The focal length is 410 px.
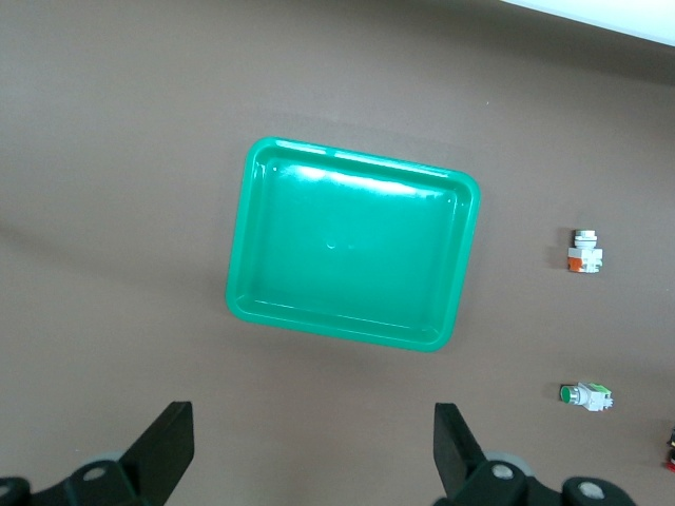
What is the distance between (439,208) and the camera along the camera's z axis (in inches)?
23.66

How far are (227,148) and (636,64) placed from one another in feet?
1.962

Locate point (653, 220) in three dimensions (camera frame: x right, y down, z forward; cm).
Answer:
(46.9, -5.5, 60.8)

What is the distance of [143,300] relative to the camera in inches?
24.11

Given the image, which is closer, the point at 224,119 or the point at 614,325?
the point at 224,119

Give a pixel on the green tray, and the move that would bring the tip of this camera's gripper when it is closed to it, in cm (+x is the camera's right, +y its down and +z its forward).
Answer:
(348,332), offset (2.2, 4.6, 42.9)

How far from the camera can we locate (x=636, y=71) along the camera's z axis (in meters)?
0.581

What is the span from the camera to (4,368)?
622 mm

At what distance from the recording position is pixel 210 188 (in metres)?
0.594

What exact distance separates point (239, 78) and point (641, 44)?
1.877 feet

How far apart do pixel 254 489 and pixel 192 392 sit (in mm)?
188

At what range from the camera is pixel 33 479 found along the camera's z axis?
2.114 feet

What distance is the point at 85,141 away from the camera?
22.99 inches

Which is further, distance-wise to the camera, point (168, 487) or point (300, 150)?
point (300, 150)

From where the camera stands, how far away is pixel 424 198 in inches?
23.58

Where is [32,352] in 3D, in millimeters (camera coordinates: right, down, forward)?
(-472, 145, 620)

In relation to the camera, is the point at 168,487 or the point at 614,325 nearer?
the point at 168,487

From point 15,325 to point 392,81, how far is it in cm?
66.9
